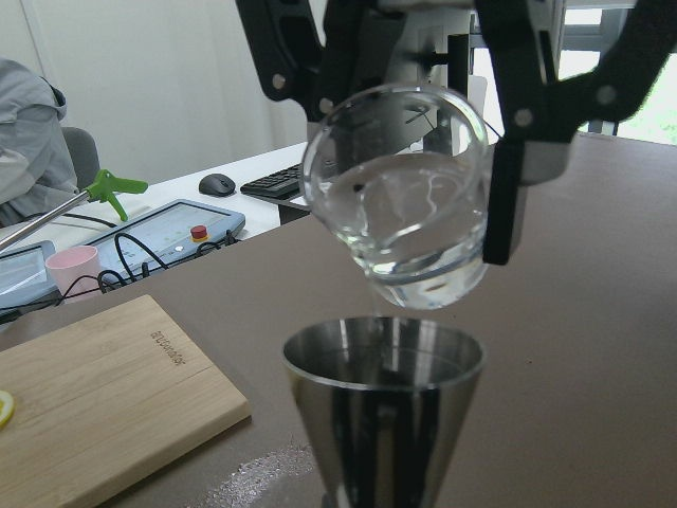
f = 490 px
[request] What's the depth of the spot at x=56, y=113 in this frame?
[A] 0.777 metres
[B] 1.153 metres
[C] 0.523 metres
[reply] [B]
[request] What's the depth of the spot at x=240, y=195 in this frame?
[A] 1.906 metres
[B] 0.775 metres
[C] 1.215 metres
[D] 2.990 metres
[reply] [C]
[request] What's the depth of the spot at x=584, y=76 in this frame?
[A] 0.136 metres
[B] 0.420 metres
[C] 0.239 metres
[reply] [A]
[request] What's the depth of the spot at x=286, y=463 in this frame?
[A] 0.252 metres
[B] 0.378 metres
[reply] [B]
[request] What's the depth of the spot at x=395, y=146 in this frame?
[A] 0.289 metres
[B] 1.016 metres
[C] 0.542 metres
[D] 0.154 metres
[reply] [D]
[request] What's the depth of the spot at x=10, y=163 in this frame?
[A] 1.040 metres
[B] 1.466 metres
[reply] [A]
